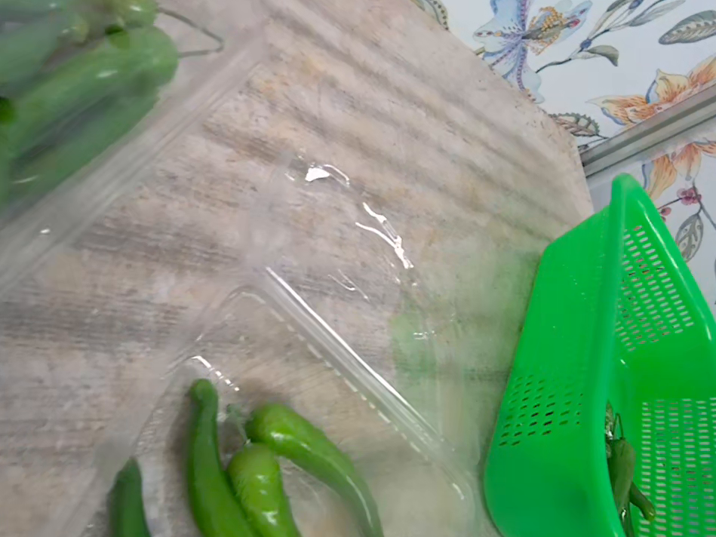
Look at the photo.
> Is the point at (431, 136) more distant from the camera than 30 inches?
no
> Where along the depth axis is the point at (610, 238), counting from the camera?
approximately 15.7 inches
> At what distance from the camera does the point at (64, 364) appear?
approximately 7.4 inches
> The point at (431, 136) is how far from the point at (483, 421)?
approximately 9.0 inches
